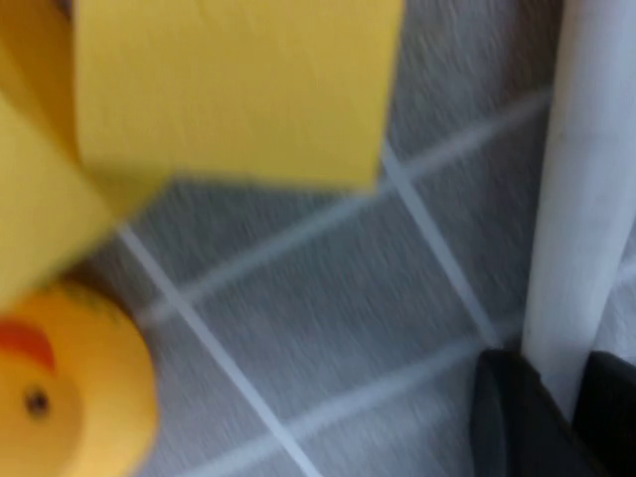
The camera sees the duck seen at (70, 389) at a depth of 9.5 cm.
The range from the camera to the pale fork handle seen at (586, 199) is 9.1 cm.
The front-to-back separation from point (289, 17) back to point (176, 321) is 4.7 cm.
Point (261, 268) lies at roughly 10.8 cm from the camera.
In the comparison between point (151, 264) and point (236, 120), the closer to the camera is point (236, 120).
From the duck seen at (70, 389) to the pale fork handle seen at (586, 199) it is 8.5 cm.
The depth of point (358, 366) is 11.5 cm.
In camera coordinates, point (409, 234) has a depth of 10.6 cm.
